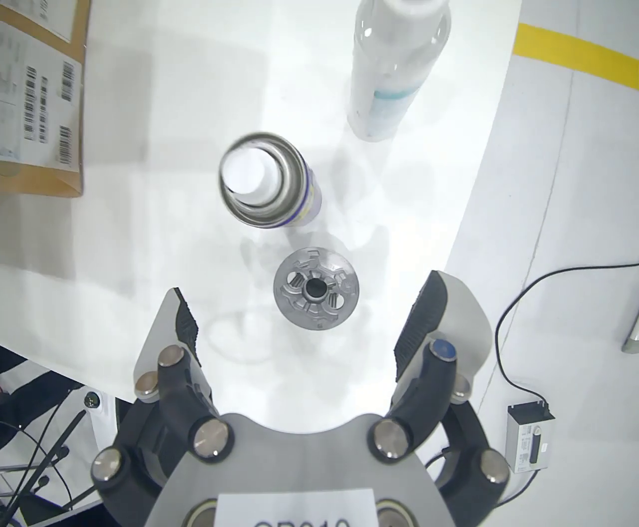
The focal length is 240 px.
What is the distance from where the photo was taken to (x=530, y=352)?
29.48 inches

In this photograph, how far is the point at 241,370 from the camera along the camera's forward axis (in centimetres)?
25.2

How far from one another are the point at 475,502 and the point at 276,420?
0.24 metres

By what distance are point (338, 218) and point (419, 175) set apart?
74mm

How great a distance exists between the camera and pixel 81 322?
0.874 ft

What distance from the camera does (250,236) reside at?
0.22 meters

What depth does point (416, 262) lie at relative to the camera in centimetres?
20.5

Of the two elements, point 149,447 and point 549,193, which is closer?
point 149,447

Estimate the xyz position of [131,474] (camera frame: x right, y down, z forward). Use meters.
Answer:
(-0.049, 0.056, 0.062)

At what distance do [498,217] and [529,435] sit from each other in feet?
2.37

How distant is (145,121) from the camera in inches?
8.18

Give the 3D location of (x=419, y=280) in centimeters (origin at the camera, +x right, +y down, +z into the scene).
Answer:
(9.3, 1.3, 20.8)

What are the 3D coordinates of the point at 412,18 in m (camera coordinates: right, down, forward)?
(0.035, -0.086, 0.074)

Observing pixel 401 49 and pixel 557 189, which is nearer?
pixel 401 49

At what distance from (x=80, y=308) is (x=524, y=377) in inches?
44.99

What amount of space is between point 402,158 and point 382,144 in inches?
0.79

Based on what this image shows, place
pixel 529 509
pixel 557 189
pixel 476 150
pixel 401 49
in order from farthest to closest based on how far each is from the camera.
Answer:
pixel 529 509 → pixel 557 189 → pixel 476 150 → pixel 401 49

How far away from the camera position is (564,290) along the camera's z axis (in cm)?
70.5

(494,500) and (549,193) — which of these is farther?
(549,193)

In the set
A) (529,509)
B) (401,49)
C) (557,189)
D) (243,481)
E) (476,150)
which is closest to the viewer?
(243,481)

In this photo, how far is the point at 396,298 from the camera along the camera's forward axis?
0.21m

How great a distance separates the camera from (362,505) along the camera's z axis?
0.05m

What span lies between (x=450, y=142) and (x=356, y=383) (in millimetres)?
229
